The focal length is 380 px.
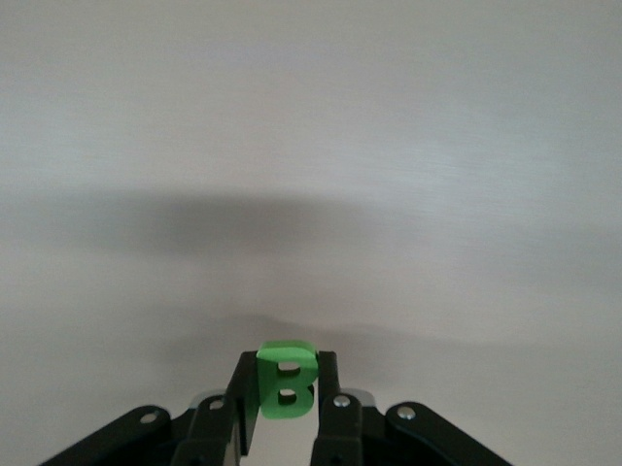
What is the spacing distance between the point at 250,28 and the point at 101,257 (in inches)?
5.62

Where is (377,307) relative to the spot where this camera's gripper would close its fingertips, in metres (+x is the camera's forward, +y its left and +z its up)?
(0.034, -0.045, 0.021)

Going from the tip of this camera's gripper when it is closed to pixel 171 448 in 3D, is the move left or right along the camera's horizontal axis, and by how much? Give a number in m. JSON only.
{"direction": "left", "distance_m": 0.029}

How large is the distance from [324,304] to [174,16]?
0.17 m

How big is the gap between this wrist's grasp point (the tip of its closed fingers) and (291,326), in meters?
0.04

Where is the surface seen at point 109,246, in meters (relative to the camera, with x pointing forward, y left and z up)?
(0.200, 0.109, -0.006)

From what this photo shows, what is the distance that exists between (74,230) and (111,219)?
0.02 meters

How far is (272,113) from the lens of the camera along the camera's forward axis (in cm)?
19.0

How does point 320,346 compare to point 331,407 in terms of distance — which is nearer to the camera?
point 331,407

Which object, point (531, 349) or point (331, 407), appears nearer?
point (331, 407)

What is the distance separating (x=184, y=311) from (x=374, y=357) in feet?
0.34

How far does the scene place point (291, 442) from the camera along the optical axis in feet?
0.68

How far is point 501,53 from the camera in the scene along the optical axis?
18.4cm

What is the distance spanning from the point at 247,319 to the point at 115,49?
15.5 centimetres

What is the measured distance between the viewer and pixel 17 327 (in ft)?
0.68

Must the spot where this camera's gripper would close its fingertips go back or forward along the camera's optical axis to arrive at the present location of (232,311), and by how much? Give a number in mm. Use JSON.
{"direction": "forward", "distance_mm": 37}

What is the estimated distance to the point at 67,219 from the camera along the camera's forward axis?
7.86 inches

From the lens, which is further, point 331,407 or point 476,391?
point 476,391

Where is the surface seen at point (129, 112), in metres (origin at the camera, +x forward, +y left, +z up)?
(0.193, 0.095, 0.063)

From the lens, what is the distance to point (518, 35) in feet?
0.60

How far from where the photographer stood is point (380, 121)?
189mm

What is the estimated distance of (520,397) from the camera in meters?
0.20

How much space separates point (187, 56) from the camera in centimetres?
18.9

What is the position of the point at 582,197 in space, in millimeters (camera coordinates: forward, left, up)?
(189, -137, 19)

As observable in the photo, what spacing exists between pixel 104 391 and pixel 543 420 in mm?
241
